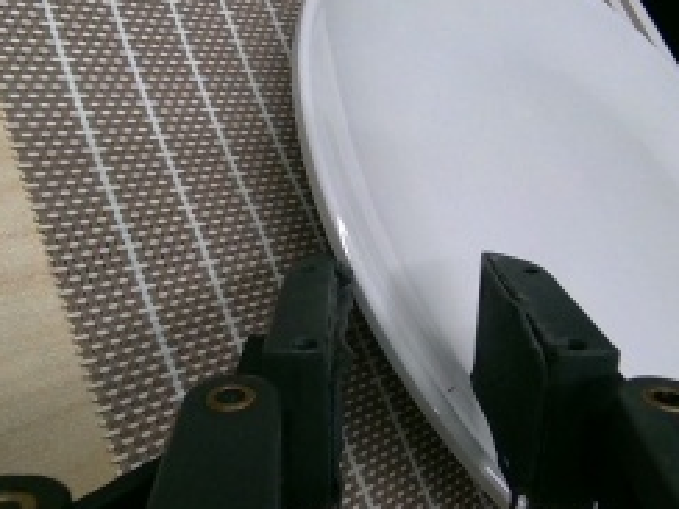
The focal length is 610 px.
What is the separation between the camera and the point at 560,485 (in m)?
0.072

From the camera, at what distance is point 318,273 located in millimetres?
89

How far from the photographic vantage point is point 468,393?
0.109 m

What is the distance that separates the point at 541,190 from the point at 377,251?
86 millimetres

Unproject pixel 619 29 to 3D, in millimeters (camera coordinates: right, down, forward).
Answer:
(101, -81, 216)

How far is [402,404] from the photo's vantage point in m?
0.120

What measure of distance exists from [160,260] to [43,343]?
0.077 ft

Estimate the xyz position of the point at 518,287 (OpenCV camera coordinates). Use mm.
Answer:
(25, 5, 83)

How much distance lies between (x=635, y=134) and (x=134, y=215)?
180 mm

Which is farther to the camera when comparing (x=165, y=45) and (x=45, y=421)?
(x=165, y=45)

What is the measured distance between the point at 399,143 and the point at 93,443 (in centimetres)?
8.9

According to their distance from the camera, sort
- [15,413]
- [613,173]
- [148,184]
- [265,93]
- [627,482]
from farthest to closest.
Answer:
[613,173] → [265,93] → [148,184] → [15,413] → [627,482]

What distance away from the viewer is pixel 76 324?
3.74 inches

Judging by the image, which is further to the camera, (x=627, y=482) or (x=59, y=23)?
(x=59, y=23)

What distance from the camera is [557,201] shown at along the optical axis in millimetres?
174

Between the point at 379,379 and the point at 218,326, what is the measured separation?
32 mm

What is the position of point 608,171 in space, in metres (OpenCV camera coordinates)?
(0.088, -0.027, 0.196)

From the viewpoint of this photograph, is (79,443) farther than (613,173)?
No

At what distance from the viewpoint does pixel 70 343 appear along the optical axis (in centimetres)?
9.3

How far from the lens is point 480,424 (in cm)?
9.7

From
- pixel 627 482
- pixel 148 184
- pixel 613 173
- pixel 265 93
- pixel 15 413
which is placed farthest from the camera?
pixel 613 173

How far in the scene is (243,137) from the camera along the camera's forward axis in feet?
0.418
